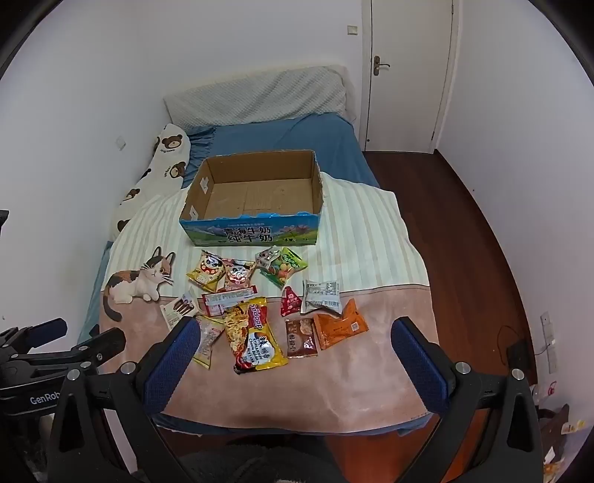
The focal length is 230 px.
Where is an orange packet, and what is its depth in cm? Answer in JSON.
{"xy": [340, 325], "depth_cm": 45.1}
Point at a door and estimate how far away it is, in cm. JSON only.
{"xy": [405, 74], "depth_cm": 134.5}
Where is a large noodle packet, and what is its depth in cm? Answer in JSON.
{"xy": [256, 338], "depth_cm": 43.3}
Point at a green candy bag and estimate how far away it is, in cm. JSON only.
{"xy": [286, 266], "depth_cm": 54.4}
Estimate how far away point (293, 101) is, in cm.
154.7
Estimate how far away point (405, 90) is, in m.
1.474
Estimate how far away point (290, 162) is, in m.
0.632
